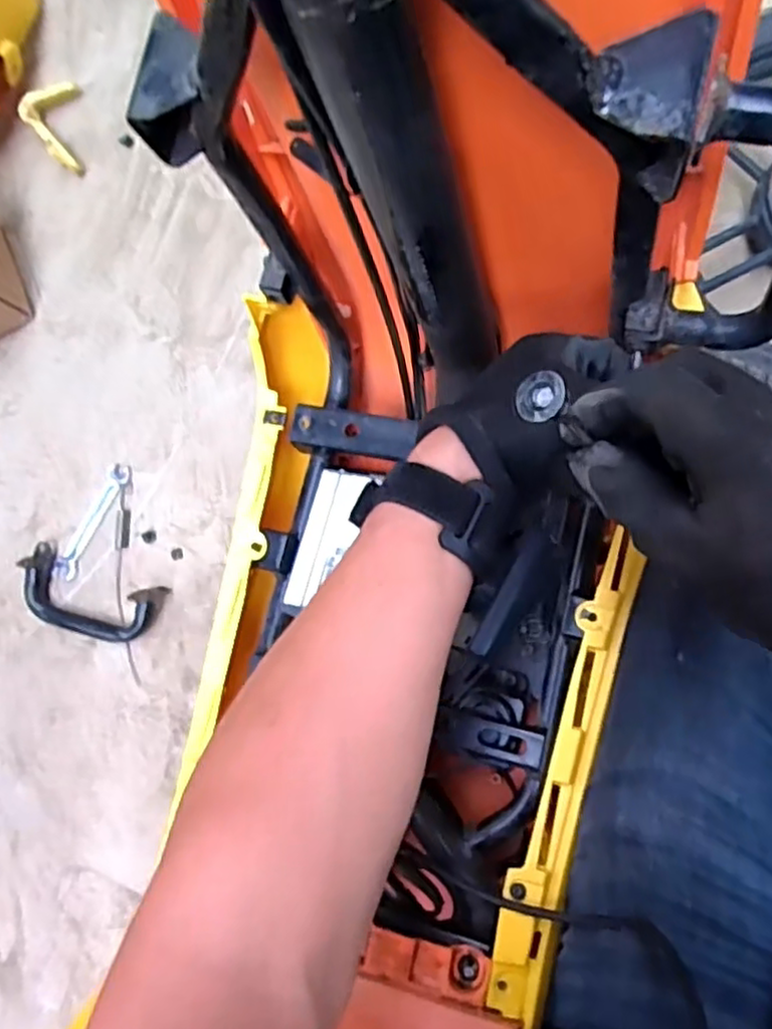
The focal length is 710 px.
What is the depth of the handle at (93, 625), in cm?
72.4
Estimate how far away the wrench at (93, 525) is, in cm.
74.1
